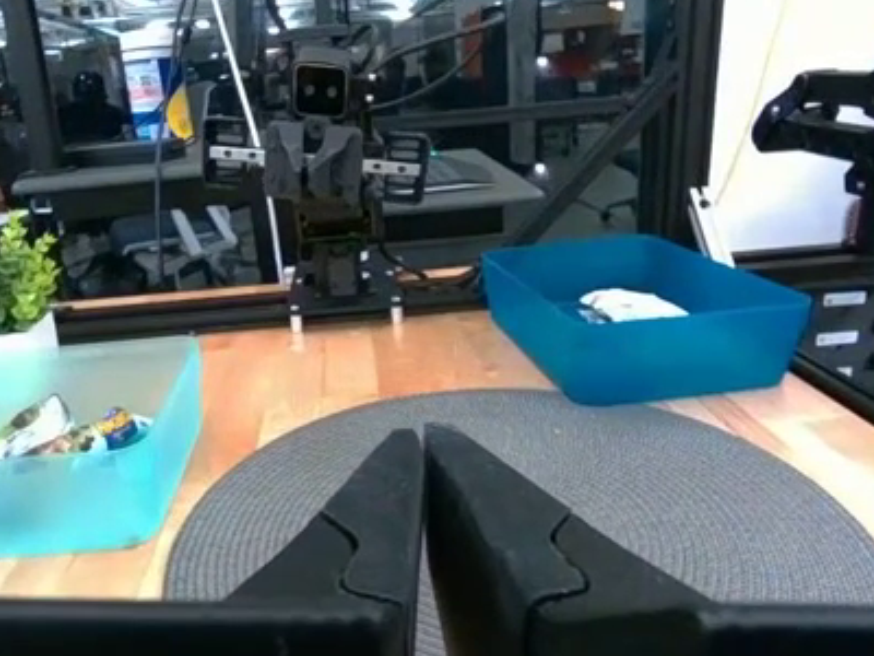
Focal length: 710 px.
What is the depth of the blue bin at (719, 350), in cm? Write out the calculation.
True size ≈ 23.9 cm
Edge pixels: (506, 331), (808, 300)
Size in the image = √((808 - 506)² + (331 - 300)²) = 304 px
Distance = focal length × true size / size in the image = 710 × 23.9 / 304 = 55.8 cm
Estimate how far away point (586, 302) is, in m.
0.62
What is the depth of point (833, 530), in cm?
37.4
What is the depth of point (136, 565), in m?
0.40
